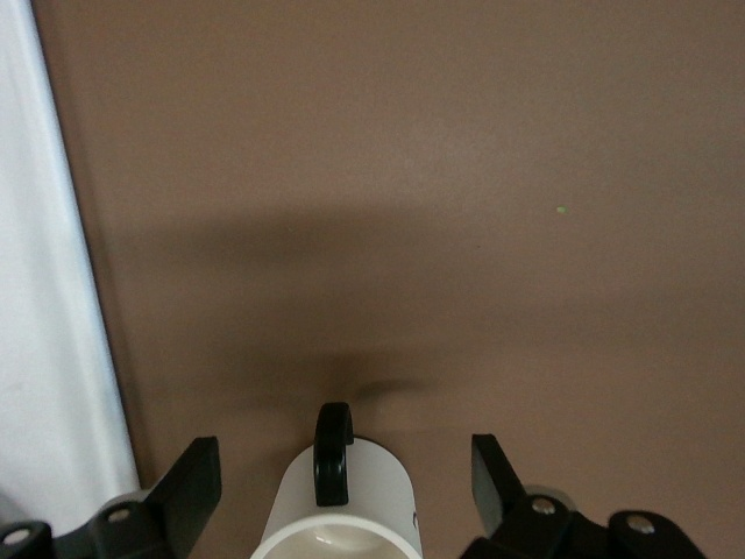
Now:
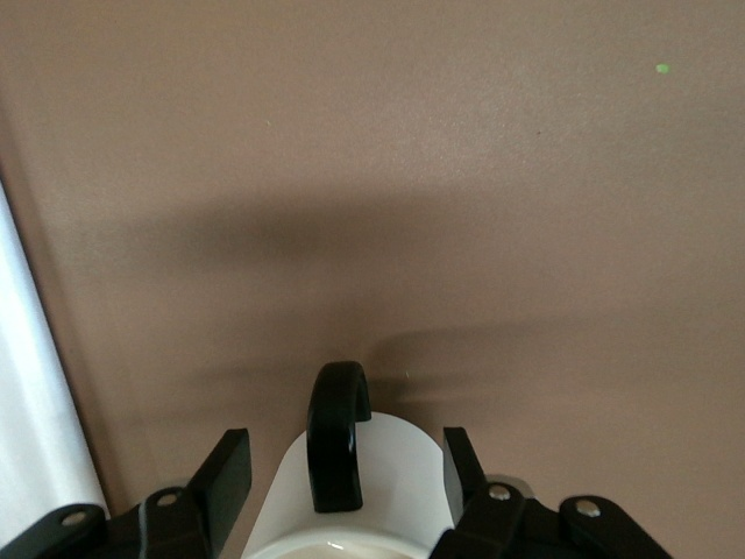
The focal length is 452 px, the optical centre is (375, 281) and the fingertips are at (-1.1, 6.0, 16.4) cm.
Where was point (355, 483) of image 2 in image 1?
[344, 486]
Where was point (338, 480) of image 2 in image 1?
[334, 483]
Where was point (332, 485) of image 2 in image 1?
[330, 486]
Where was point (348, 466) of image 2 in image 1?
[341, 474]
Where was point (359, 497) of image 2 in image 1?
[346, 496]
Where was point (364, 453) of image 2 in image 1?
[351, 465]
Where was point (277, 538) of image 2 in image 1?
[290, 522]
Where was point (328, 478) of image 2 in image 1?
[327, 482]
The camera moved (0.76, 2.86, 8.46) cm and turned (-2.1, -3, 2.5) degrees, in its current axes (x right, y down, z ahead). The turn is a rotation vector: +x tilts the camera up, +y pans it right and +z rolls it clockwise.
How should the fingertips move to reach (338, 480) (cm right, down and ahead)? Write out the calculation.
In image 1: (334, 483)
Lens distortion: small
With the camera's turn undone = (334, 483) rotated by (2.1, 3, -2.5) degrees = (367, 464)
Parallax in x = 367 − 338 = 29 px
Pixels from centre = 367 − 375 = -8 px
Depth = (focal length × move right − pixels from centre × move ahead) ÷ parallax = (452 × 0.76 − (-8) × 8.46) ÷ 29 = (343.52 − (-67.68)) ÷ 29 = 411.2 ÷ 29 = 14.2 cm
Right of the camera = (x − centre x) × depth ÷ focal length = (338 − 375) × 14.2 ÷ 452 = -1.2 cm
Down from the camera = (y − centre y) × depth ÷ focal length = (480 − 281) × 14.2 ÷ 452 = 6.3 cm
From the fingertips = (right, down, depth) − fingertips = (-1.2, 6.3, 14.2) − (-1.1, 6.0, 16.4) = (-0.1, 0.3, -2.2) cm
Between the fingers? yes
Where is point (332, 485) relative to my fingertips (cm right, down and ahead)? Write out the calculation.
In image 1: (330, 486)
Lens distortion: small
With the camera's turn undone = (330, 486) rotated by (2.1, 3, -2.5) degrees = (363, 467)
Parallax in x = 363 − 332 = 31 px
Pixels from centre = 363 − 375 = -12 px
Depth = (focal length × move right − pixels from centre × move ahead) ÷ parallax = (452 × 0.76 − (-12) × 8.46) ÷ 31 = (343.52 − (-101.52)) ÷ 31 = 445.04 ÷ 31 = 14.4 cm
Right of the camera = (x − centre x) × depth ÷ focal length = (332 − 375) × 14.4 ÷ 452 = -1.4 cm
Down from the camera = (y − centre y) × depth ÷ focal length = (485 − 281) × 14.4 ÷ 452 = 6.5 cm
From the fingertips = (right, down, depth) − fingertips = (-1.4, 6.5, 14.4) − (-1.1, 6.0, 16.4) = (-0.3, 0.5, -2.0) cm
Between the fingers? yes
